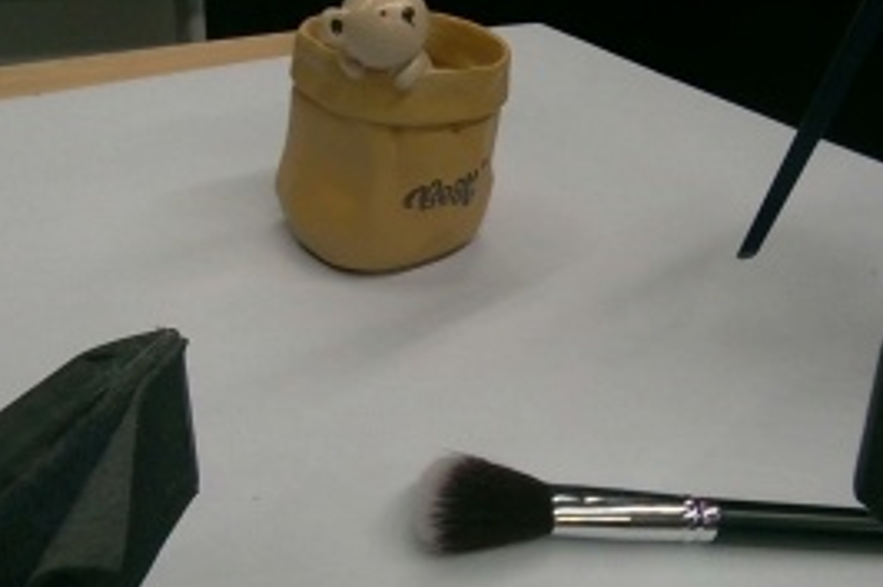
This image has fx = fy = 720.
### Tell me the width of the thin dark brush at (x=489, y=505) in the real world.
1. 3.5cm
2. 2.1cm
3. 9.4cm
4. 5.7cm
2

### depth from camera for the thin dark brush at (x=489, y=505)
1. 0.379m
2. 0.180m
2

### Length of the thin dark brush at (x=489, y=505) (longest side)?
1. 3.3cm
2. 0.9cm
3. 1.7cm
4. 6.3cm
1

